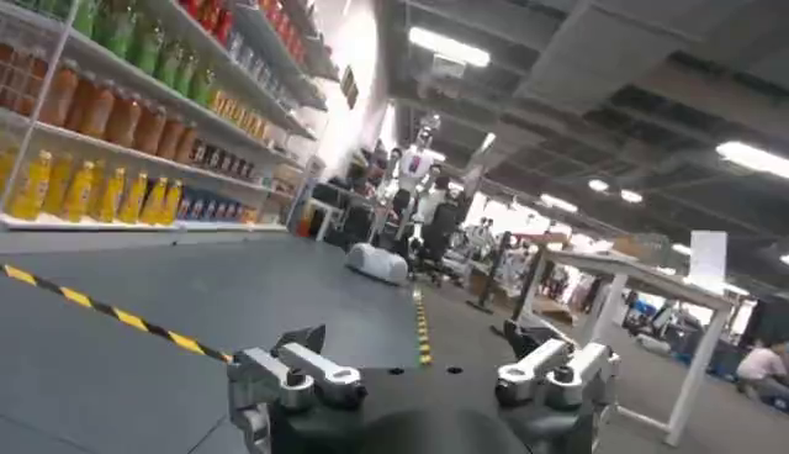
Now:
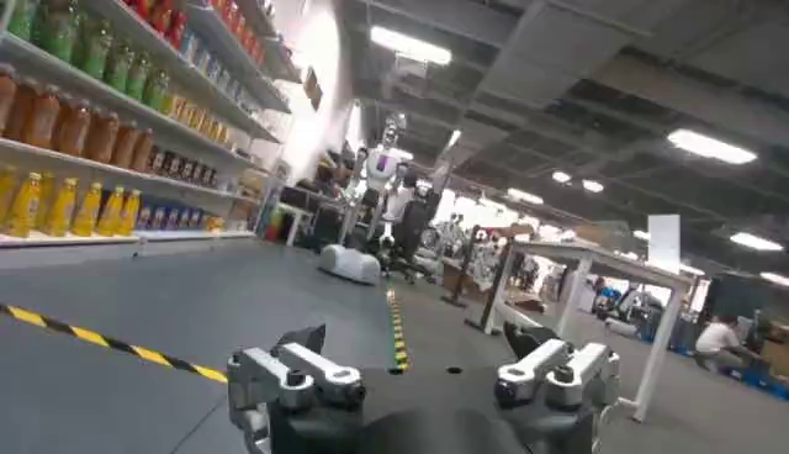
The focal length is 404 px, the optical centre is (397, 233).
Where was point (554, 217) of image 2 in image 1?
[588, 227]
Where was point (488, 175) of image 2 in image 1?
[521, 181]
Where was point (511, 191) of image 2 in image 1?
[544, 198]
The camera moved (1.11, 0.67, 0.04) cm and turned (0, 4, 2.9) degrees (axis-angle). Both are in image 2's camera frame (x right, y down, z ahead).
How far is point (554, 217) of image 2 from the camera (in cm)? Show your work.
In image 1: (588, 227)
Lens distortion: small
With the camera's turn undone = (588, 227) rotated by (0, -4, -2.9) degrees = (554, 219)
Parallax in y = 219 − 217 = 2 px, too small to triangulate
Depth ≈ 618.7 cm
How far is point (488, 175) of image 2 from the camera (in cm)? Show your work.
In image 1: (521, 181)
Lens distortion: small
With the camera's turn undone = (521, 181) rotated by (0, -4, -2.9) degrees = (488, 177)
Parallax in y = 177 − 175 = 2 px, too small to triangulate
Depth ≈ 631.4 cm
